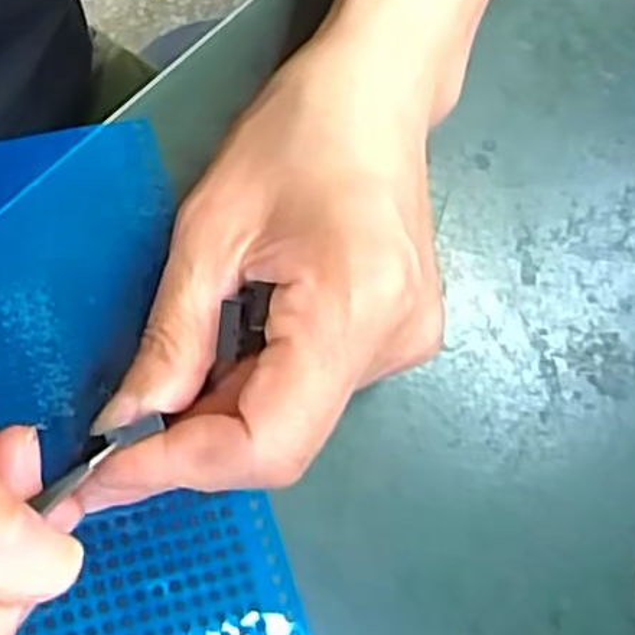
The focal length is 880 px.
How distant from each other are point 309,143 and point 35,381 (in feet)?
0.33

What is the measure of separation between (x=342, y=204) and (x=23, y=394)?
0.10m

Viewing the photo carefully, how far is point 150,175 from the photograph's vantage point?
0.27 metres

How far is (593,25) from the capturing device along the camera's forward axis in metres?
0.34

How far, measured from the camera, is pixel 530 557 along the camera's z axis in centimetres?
26.4

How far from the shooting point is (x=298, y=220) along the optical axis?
0.676 ft

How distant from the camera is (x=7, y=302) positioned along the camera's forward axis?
0.791 ft

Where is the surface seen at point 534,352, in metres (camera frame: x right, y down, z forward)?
(0.063, 0.009, 0.287)

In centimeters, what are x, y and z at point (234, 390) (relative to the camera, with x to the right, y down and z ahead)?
(-2.1, 1.8, 21.8)

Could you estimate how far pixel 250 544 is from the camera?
0.24m

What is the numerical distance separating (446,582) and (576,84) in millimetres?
178

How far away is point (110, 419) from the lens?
0.21 metres

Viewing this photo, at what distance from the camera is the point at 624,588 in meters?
0.27

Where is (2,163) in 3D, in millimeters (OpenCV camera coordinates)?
(-97, -47, 254)

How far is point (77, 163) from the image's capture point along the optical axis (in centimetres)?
26.1
